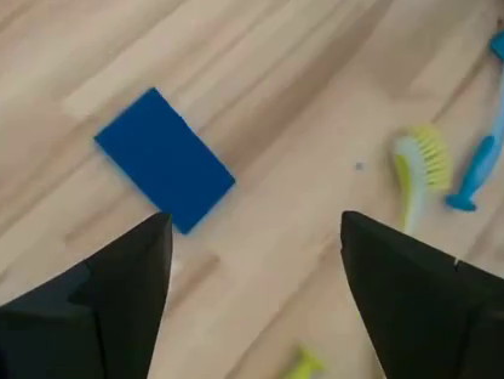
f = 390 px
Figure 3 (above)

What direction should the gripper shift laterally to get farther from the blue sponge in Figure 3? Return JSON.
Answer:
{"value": "right"}
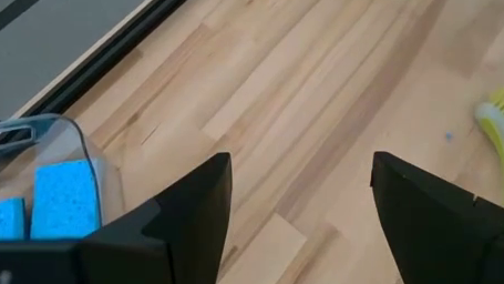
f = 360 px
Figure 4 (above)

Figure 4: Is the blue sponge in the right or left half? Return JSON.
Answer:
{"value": "left"}
